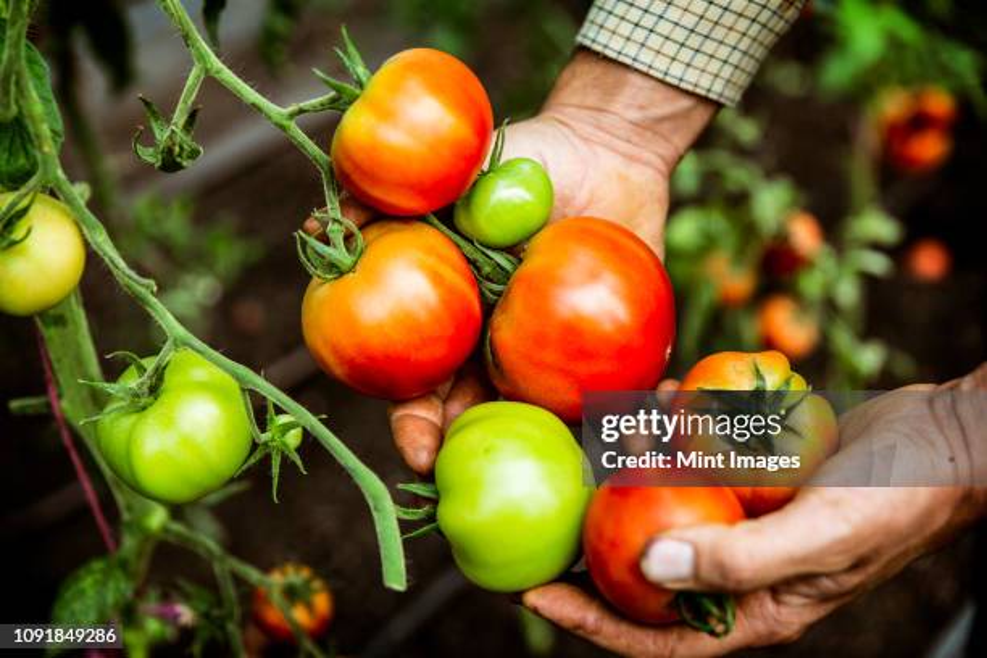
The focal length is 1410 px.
In camera coordinates, the red tomato @ (581, 318) has a depth of 554 mm.
The depth at the large green tomato @ (512, 495) is 522 mm.
A straight line from pixel (766, 481) to the large green tomato @ (512, 495) would be 100 mm long.
